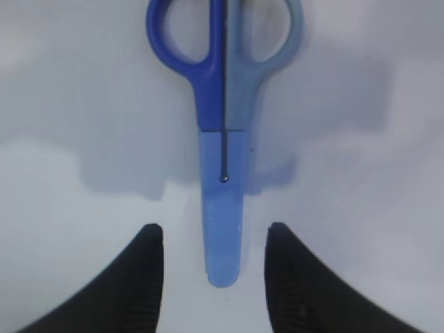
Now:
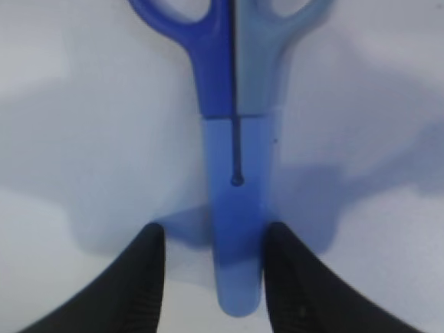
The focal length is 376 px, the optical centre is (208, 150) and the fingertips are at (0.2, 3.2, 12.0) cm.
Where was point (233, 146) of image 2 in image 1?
[222, 151]
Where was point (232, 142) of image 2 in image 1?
[221, 147]
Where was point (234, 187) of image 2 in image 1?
[221, 184]
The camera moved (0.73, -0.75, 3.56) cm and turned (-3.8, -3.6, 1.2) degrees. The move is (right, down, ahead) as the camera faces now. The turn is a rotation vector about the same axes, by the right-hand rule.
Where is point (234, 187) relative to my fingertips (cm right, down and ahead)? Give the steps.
In image 1: (221, 184)
Lens distortion: small
With the camera's turn undone = (221, 184) rotated by (3.8, 3.6, -1.2) degrees = (245, 159)
Shift in y = 159 - 187 = -28 px
Pixels from centre = 159 - 150 = 9 px
Depth = (focal length × move down - pixels from centre × move ahead) / shift = (376 × (-0.75) - 9 × 3.56) / (-28) = (-282 - 32.04) / (-28) = -314.04 / (-28) = 11.2 cm
Right of the camera = (x - centre x) × depth / focal length = (234 - 208) × 11.2 / 376 = 0.8 cm
Down from the camera = (y - centre y) × depth / focal length = (187 - 150) × 11.2 / 376 = 1.1 cm
From the fingertips = (right, down, depth) - fingertips = (0.8, 1.1, 11.2) - (0.2, 3.2, 12.0) = (0.6, -2.1, -0.8) cm
Between the fingers? no
